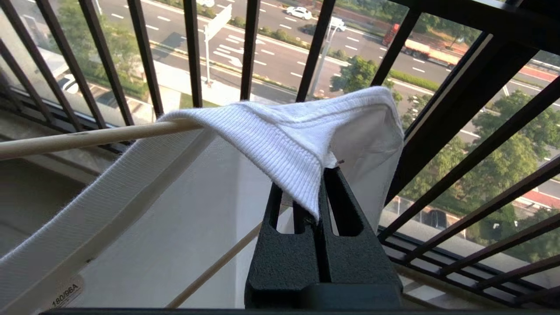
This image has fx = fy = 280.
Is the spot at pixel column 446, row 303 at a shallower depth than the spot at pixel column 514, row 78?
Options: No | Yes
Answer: No
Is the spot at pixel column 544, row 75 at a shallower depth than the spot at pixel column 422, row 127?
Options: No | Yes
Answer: Yes
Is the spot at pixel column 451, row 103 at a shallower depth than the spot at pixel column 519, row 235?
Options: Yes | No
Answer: Yes
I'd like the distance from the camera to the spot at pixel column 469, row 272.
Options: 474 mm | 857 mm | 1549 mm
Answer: 857 mm
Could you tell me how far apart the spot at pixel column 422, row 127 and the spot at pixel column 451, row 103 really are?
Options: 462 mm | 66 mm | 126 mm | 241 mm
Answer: 66 mm
